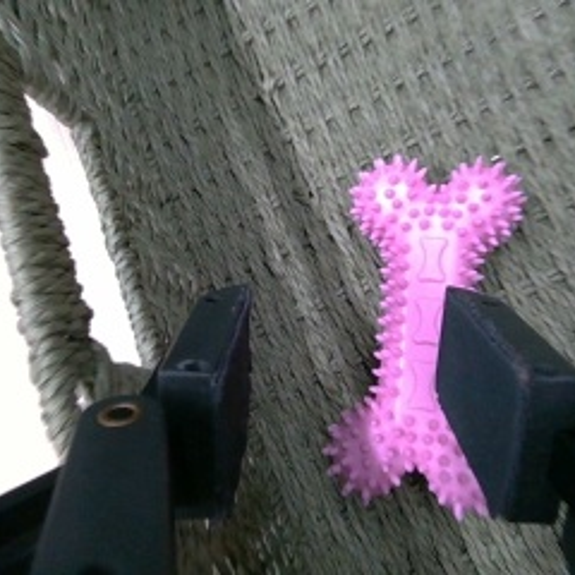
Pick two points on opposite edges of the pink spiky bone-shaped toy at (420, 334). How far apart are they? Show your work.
Real size ≈ 9.5 cm
Opposite edges: (404, 473), (439, 185)
Apparent size = √((439 − 404)² + (473 − 185)²) = 290 px
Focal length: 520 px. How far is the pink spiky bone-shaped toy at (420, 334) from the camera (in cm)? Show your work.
Distance from the camera = focal length × real size ÷ apparent size = 520 × 9.5 ÷ 290 = 17.0 cm
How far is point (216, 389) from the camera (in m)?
0.073
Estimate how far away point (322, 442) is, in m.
0.196
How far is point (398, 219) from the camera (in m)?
0.177
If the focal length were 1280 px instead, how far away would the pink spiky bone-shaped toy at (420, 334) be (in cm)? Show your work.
Distance from the camera = focal length × real size ÷ apparent size = 1280 × 9.5 ÷ 290 = 41.9 cm
